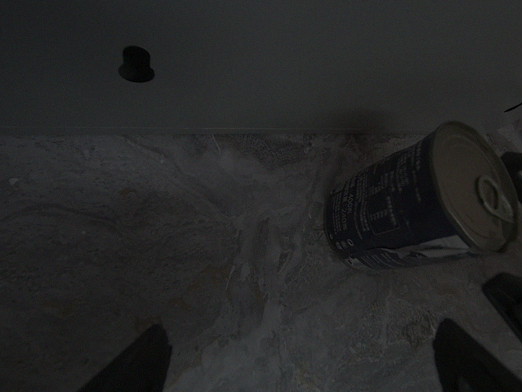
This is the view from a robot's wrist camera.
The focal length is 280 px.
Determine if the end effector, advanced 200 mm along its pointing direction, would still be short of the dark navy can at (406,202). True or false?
False
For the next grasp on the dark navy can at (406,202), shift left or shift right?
Right
